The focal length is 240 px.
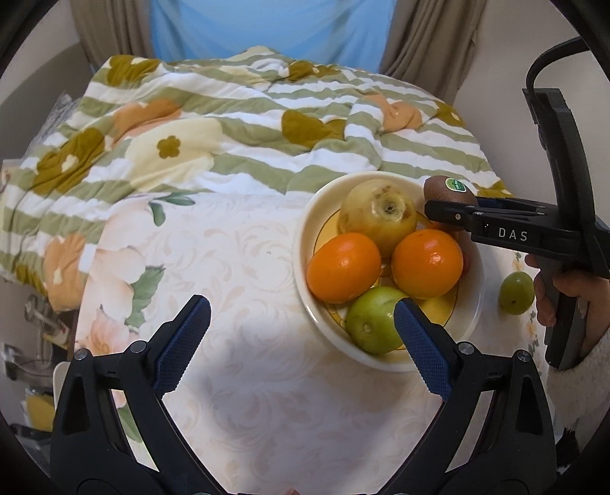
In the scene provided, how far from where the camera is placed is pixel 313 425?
0.145 m

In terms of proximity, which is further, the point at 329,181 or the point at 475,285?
the point at 329,181

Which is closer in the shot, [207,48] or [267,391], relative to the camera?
[267,391]

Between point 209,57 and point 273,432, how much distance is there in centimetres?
152.0

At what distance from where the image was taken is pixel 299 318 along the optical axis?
193mm

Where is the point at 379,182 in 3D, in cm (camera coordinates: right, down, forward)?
(6.5, -4.4, 19.3)

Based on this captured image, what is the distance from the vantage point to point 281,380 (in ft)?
0.539

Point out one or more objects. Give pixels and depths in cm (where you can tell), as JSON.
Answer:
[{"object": "bowl", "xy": [305, 243], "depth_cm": 20.1}, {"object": "green fruit", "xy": [515, 293]}]

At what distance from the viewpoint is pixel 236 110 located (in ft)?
1.966

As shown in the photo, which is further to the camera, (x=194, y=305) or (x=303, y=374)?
(x=303, y=374)

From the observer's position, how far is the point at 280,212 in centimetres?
24.8

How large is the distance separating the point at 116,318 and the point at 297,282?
0.188 m

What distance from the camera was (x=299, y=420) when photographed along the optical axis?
0.147m

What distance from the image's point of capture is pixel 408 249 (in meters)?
0.159

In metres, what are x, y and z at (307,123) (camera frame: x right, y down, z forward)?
(0.010, -0.281, 0.561)

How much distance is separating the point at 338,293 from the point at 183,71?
82.9 centimetres

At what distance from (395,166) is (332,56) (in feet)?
3.113

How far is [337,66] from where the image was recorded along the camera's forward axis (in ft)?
2.857
